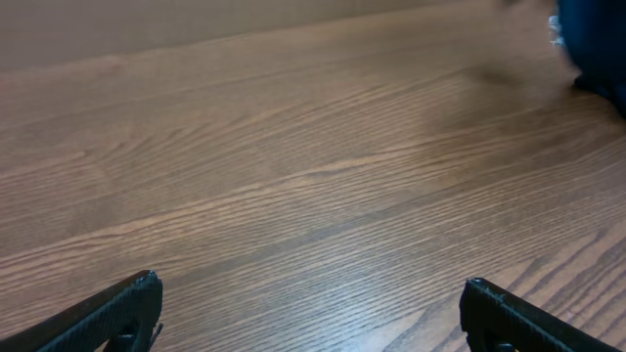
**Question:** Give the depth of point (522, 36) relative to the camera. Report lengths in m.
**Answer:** About 0.565 m from the camera.

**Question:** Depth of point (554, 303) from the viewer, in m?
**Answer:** Its depth is about 0.228 m.

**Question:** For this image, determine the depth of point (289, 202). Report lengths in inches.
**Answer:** Point (289, 202) sits about 11.6 in away.

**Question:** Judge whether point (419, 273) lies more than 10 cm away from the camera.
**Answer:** yes

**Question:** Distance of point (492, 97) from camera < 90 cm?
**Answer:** yes

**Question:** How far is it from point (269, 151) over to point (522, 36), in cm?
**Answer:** The distance is about 52.7 cm.

